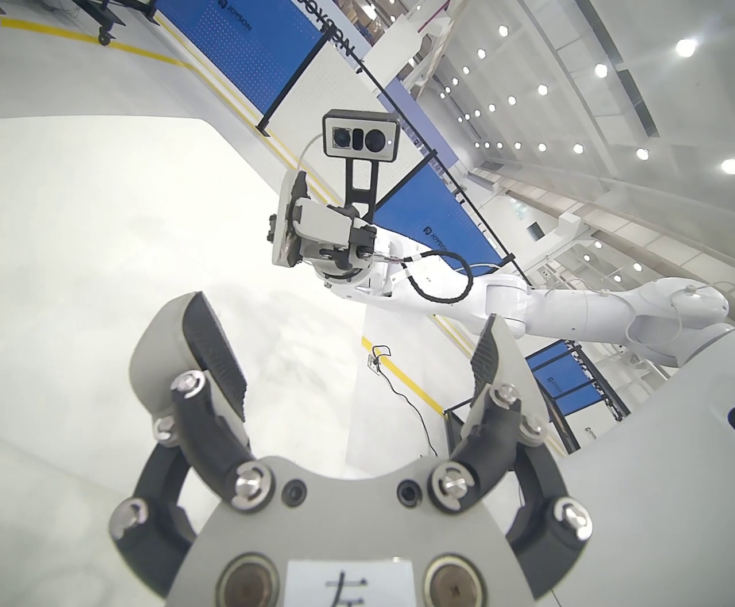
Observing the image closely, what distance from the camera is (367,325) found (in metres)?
2.33

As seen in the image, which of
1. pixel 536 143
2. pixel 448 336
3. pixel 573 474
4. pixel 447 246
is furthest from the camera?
pixel 536 143

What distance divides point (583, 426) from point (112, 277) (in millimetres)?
7170

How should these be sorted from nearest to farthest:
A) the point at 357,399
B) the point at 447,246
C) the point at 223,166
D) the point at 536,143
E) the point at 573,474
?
1. the point at 573,474
2. the point at 223,166
3. the point at 357,399
4. the point at 447,246
5. the point at 536,143

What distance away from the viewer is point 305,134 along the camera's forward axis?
2.87 meters

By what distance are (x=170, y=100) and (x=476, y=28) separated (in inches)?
277.50

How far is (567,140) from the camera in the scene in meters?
5.61

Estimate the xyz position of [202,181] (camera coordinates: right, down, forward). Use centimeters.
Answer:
(-28.3, -22.5, 49.1)

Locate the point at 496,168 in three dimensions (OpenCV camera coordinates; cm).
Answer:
(378.8, -370.0, 729.1)

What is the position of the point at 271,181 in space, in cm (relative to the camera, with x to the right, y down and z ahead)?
(-76.6, -110.2, 244.2)

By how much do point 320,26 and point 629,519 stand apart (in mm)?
3596

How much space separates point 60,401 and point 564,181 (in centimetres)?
840.9

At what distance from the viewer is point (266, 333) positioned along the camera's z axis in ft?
1.35

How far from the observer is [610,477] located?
329 millimetres

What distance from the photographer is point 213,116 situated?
226.9 centimetres

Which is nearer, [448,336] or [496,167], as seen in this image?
[448,336]

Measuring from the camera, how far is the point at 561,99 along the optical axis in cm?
504.7

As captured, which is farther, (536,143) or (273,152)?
(536,143)

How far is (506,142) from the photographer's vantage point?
706.3 cm

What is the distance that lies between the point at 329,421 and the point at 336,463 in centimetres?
6.0

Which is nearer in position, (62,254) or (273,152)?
(62,254)

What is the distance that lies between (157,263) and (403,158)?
307.9 centimetres

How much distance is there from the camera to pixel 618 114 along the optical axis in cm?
451.4
